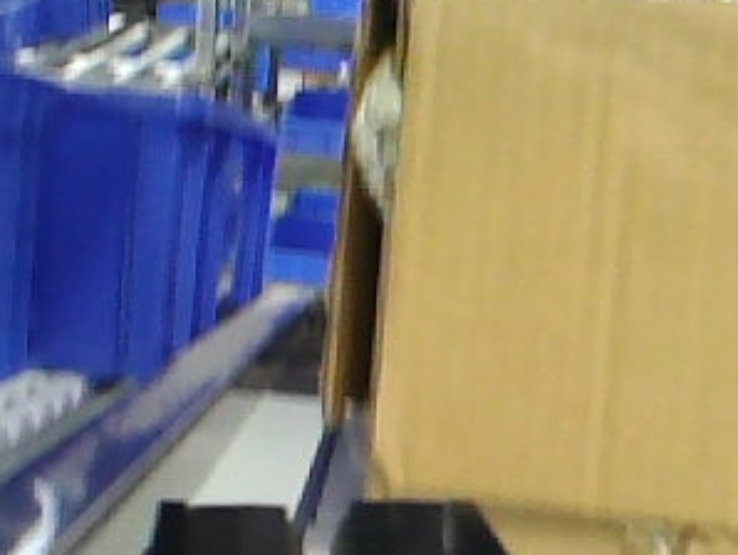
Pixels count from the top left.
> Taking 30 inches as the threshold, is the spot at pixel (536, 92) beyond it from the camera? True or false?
false
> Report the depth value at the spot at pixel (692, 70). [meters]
around 0.362 meters
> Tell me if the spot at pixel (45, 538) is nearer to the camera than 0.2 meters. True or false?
false
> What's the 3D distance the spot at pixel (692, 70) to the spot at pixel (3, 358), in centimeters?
around 39.1 centimeters
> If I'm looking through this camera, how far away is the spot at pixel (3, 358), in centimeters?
around 61.7 centimeters
